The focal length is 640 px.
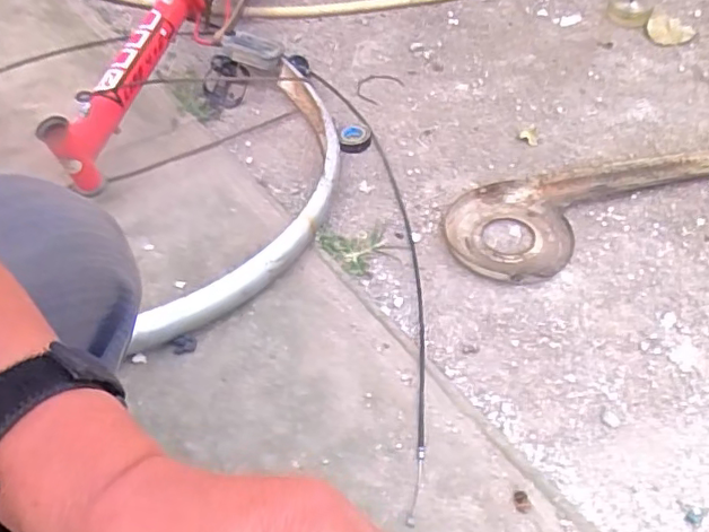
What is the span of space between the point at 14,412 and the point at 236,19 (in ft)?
3.93

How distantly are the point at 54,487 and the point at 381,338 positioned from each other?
0.55 m

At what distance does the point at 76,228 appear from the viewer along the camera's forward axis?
1.201ft

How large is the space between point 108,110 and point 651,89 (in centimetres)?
80.0

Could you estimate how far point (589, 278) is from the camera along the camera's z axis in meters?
0.78

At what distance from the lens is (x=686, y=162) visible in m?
0.85

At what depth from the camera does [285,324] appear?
0.78m

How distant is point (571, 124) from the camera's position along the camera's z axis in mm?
939

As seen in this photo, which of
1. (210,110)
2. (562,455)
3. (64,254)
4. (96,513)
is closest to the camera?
(96,513)

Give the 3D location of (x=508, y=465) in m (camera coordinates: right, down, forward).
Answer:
(0.154, 0.199, 0.643)

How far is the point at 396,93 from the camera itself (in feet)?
3.50

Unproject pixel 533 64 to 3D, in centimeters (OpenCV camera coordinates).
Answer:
(29.4, -33.0, 103.8)

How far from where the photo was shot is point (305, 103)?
103.3 cm

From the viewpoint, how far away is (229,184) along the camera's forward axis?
96.7cm

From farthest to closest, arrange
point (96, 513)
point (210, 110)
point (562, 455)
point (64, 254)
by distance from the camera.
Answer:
point (210, 110)
point (562, 455)
point (64, 254)
point (96, 513)

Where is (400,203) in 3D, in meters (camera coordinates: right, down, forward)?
(0.065, -0.088, 0.905)

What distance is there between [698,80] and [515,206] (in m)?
0.37

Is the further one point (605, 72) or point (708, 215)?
point (605, 72)

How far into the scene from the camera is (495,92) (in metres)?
1.03

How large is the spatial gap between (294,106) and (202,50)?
25.3 cm

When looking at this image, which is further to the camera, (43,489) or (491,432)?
(491,432)

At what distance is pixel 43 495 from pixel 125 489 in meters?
0.03
